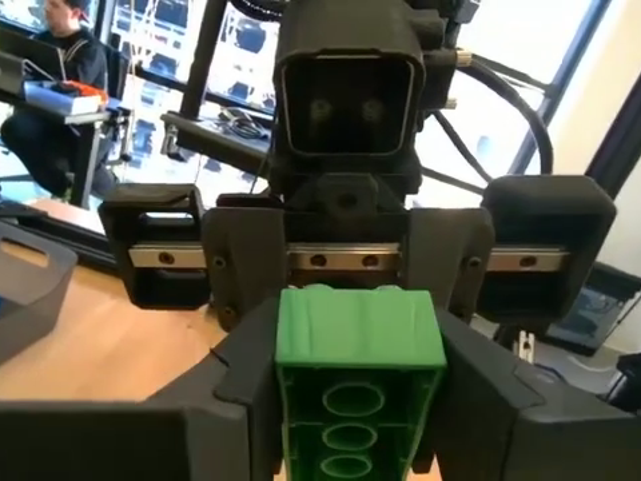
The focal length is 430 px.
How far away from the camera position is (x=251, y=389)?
62 millimetres

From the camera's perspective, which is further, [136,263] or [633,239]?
[633,239]

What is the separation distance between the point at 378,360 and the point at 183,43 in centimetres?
350.5

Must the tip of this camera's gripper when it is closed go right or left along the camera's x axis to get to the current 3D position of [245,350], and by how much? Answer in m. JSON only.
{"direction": "left", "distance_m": 0.020}

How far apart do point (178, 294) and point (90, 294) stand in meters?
0.43

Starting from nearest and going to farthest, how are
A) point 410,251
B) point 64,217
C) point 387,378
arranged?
point 387,378
point 410,251
point 64,217

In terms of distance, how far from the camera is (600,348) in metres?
3.36

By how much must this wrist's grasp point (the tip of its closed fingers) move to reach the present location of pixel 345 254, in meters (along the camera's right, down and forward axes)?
(0.002, -0.015, 0.051)

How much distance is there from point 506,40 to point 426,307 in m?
3.78

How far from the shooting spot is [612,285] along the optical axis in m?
3.19

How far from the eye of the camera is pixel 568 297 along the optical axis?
0.17m

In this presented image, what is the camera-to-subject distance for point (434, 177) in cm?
352.2

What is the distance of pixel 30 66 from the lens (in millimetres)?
1718

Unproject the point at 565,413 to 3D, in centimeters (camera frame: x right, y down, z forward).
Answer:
(3.2, 2.3, 5.7)

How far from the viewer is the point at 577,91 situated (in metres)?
3.04

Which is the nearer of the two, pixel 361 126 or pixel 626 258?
pixel 361 126

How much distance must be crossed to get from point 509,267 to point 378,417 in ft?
0.33

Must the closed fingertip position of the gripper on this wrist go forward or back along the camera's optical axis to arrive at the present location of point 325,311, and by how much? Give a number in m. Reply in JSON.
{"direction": "back", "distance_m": 0.028}

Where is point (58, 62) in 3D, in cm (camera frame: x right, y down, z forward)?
(-120.7, -82.0, 194.4)

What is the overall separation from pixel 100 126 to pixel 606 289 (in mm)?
3507

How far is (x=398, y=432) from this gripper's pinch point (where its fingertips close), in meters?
0.03

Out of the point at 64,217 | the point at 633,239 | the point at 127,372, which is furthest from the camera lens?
the point at 633,239

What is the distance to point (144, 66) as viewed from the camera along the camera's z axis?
3134mm

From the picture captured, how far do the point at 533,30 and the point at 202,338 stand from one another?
3610 millimetres

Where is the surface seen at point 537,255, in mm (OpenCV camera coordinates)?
(82, 6, 165)

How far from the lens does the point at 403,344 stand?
7.9cm

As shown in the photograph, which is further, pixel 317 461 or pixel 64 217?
pixel 64 217
